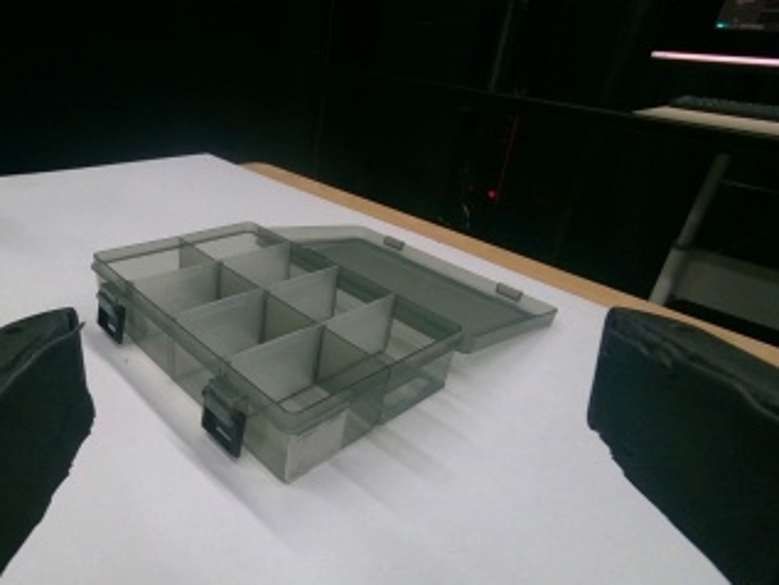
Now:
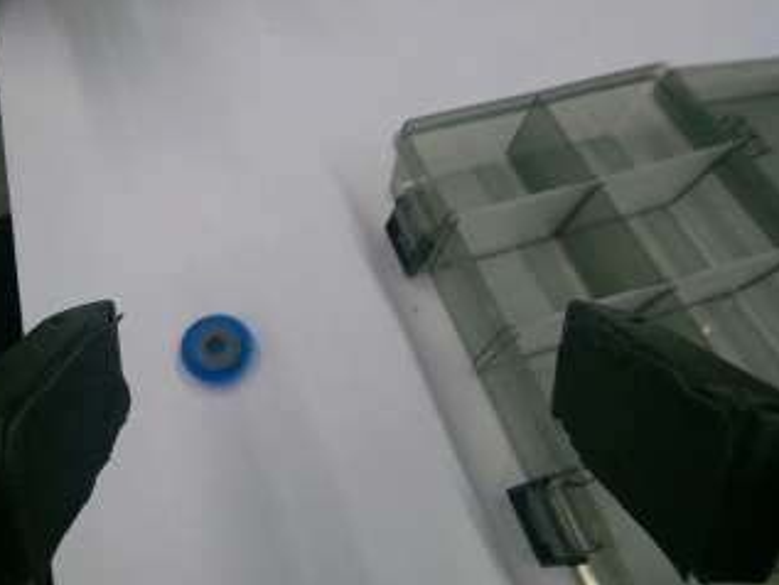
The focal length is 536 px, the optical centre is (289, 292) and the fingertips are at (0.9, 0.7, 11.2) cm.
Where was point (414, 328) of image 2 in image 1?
[127, 371]
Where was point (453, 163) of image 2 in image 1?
[141, 273]
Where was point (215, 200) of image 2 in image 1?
out of view
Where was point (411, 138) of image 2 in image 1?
[104, 259]
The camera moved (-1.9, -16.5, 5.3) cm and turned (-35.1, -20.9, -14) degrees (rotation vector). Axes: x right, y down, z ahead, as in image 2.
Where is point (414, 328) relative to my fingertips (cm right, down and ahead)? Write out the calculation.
Same point in image 1: (127, 371)
Lens distortion: small
Corrected for the turn = (127, 371) rotated by (35.1, 20.9, 14) degrees = (353, 4)
Disparity in y = 4 - 328 = -324 px
Pixels from centre = 4 - 292 = -288 px
Depth = (focal length * move down - pixels from centre * move ahead) / disparity = (536 * (-16.5) - (-288) * 5.3) / (-324) = (-8844 - (-1526.4)) / (-324) = -7317.6 / (-324) = 22.6 cm
Right of the camera = (x - centre x) * depth / focal length = (414 - 289) * 22.6 / 536 = 5.3 cm
Down from the camera = (y - centre y) * depth / focal length = (328 - 292) * 22.6 / 536 = 1.5 cm
From the fingertips = (right, down, depth) - fingertips = (5.3, 1.5, 22.6) - (0.9, 0.7, 11.2) = (4.4, 0.8, 11.4) cm
If I closed now, would that point be between the fingertips? no
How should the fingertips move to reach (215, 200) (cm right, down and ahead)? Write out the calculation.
Same point in image 1: out of view, so can't triangulate
Estimated depth ≈ 25.3 cm
Right of the camera = (x - centre x) * depth / focal length = (215 - 289) * 25.3 / 536 = -3.5 cm
Down from the camera = (y - centre y) * depth / focal length = (200 - 292) * 25.3 / 536 = -4.3 cm
From the fingertips = (right, down, depth) - fingertips = (-3.5, -4.3, 25.3) - (0.9, 0.7, 11.2) = (-4.4, -5.0, 14.1) cm
If I closed now, would that point be between the fingertips? no
